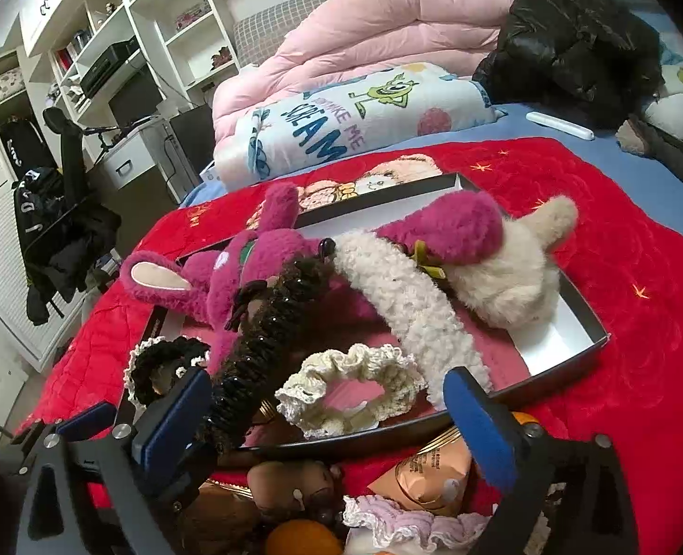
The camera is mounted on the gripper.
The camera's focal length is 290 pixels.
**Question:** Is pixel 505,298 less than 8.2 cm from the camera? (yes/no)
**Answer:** no

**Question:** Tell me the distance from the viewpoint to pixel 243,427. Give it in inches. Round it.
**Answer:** roughly 5 in

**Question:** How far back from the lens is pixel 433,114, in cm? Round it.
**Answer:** roughly 48 cm

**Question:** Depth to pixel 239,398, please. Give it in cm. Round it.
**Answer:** roughly 12 cm

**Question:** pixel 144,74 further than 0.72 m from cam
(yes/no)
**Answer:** yes

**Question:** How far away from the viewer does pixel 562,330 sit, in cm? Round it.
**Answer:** roughly 14 cm

